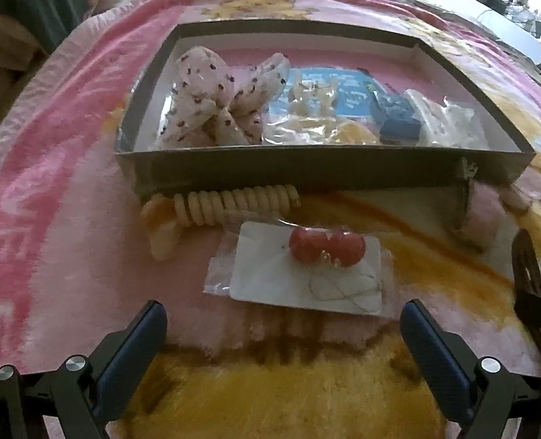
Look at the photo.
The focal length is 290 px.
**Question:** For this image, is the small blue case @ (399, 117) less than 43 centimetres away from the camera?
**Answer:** Yes.

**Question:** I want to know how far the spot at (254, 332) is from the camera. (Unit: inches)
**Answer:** It's roughly 5 inches from the lens.

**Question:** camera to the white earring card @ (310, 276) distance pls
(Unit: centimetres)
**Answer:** Looks like 13 centimetres.

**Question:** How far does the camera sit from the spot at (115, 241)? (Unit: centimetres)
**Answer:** About 14 centimetres.

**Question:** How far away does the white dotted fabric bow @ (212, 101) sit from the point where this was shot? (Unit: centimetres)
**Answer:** Roughly 17 centimetres.

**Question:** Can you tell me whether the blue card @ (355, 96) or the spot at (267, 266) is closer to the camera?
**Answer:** The closer one is the spot at (267, 266).

